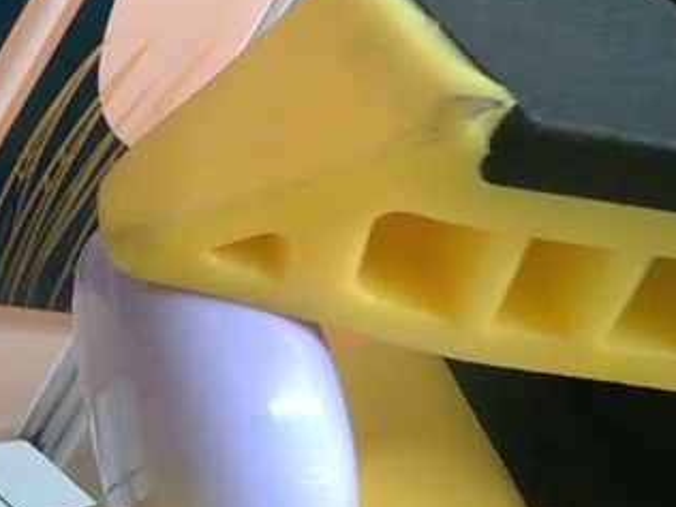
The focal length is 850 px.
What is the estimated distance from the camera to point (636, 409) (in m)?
0.132

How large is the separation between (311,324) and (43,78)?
561mm

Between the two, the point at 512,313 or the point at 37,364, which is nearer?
the point at 512,313

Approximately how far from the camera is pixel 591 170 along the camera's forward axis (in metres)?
0.068

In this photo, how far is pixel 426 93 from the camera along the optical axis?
0.071m

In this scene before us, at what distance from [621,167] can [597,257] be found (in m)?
0.011

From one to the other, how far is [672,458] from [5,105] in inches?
21.40

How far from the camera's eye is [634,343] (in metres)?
0.080

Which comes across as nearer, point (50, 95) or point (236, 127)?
point (236, 127)

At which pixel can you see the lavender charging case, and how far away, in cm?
[210,456], 7.6 cm

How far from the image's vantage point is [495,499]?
125mm

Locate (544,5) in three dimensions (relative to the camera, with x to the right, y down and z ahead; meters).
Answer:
(0.021, -0.025, 0.086)

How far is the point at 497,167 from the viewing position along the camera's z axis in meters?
0.068

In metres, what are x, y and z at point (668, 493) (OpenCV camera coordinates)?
(0.048, 0.035, 0.125)

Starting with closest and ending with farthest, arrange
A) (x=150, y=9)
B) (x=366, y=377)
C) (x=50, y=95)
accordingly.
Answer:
1. (x=366, y=377)
2. (x=50, y=95)
3. (x=150, y=9)

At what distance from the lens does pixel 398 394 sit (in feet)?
0.453

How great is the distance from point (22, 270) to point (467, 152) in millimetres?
667

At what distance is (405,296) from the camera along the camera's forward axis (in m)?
0.079
